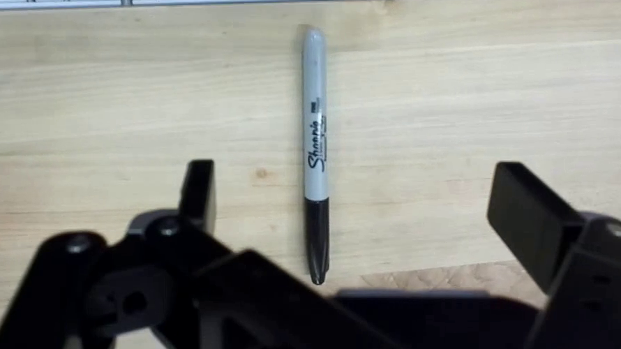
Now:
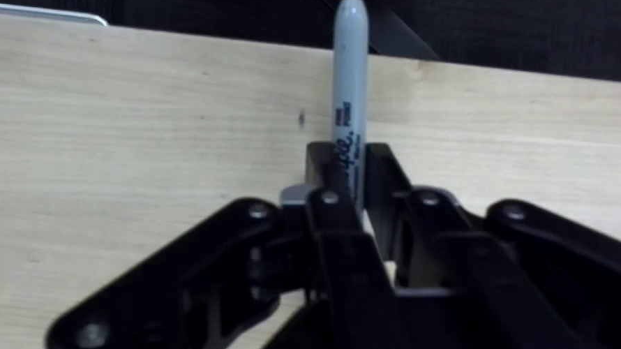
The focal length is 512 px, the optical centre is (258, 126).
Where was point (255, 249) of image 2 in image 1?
on the gripper
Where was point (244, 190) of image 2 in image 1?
[261, 114]
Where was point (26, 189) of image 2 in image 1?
[110, 133]
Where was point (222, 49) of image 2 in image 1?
[234, 12]
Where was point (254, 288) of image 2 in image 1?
on the gripper
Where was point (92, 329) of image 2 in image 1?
on the gripper
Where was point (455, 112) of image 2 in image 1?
[414, 36]
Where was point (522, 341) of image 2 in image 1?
on the gripper
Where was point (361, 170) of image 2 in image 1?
moved
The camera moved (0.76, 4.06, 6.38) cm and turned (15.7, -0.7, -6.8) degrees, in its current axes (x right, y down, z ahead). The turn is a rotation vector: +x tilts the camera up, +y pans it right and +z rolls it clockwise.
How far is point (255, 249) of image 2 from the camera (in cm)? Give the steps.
Same point in image 1: it moves with the camera, so can't triangulate
Estimated depth ≈ 11.3 cm
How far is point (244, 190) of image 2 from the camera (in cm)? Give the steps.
Same point in image 1: (261, 114)
Lens distortion: small
Corrected for the turn = (261, 114) rotated by (-15.7, 0.7, 6.8) degrees = (260, 258)
Shift in y = 258 - 190 = 68 px
Pixels from centre = 258 - 126 = 132 px
Depth = (focal length × move down - pixels from centre × move ahead) / shift = (512 × 4.06 - 132 × 6.38) / 68 = (2078.72 - 842.16) / 68 = 1236.56 / 68 = 18.2 cm
